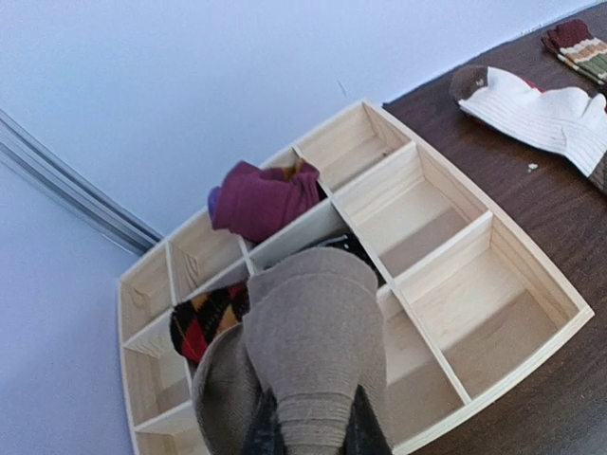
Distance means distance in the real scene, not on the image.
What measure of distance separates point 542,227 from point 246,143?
0.31 meters

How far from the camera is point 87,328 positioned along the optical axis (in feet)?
0.80

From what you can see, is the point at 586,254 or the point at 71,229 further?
the point at 71,229

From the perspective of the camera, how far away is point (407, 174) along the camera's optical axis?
0.852 ft

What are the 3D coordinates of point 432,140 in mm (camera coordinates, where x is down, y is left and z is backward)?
(-95, -119, -294)

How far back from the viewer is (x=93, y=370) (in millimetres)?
223

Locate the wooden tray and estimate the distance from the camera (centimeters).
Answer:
(493, 332), 18.8 centimeters

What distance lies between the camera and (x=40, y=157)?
247 mm

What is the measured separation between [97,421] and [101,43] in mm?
329

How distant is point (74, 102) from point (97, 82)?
0.105 feet

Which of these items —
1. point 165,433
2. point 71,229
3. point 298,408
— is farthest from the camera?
point 71,229

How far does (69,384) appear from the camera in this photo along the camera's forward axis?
19.0 centimetres

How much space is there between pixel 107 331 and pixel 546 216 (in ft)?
1.36

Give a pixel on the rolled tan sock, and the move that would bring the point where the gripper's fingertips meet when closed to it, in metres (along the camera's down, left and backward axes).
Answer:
(313,342), offset (-0.024, 0.001, 0.011)

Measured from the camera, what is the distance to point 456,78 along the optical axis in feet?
0.91

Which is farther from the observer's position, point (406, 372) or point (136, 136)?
point (136, 136)

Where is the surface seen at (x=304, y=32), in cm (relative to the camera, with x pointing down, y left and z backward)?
(-20.3, 0.8, -27.5)

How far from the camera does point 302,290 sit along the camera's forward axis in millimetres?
94

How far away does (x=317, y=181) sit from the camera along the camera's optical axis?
263 mm
